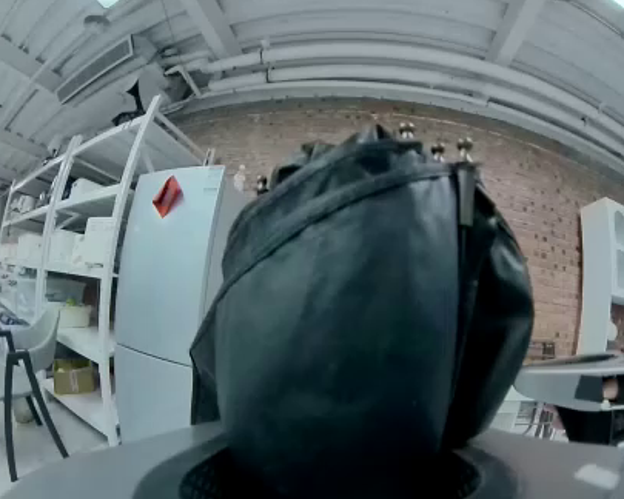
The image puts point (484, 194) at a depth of 7 cm.
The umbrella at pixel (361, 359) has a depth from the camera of 6 cm.
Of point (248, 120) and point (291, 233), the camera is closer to point (291, 233).
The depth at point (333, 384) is 6 cm.
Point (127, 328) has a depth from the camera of 90 cm.
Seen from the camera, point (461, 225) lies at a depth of 7 cm.
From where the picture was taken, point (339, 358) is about 6 cm away.
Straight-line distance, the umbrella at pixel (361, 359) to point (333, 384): 1 cm.
